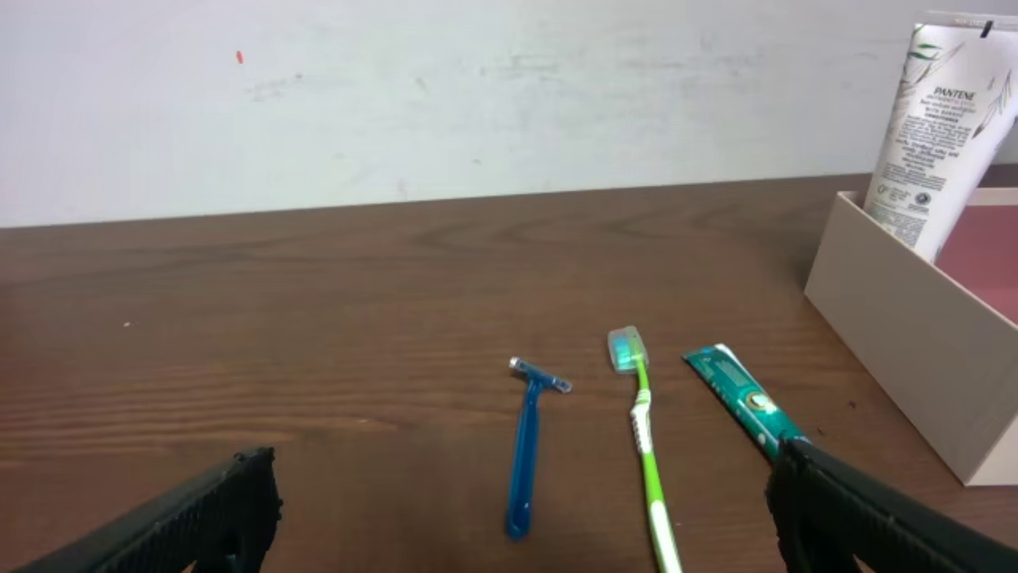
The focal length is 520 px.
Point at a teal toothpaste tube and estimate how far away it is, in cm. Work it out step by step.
Pixel: (716, 363)
Endpoints: (729, 409), (759, 384)
Apparent span = √((759 - 729)² + (409 - 384)²) = 39 px
True span ≈ 2.5 cm
Depth = focal length × true span / apparent span = 520 × 2.5 / 39 = 33.3 cm
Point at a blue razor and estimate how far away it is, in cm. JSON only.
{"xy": [543, 381], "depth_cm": 34.9}
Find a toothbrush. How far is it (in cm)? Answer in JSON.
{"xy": [627, 350], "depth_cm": 35.9}
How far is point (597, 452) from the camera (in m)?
0.303
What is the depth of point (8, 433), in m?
0.327
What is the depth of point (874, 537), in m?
0.065
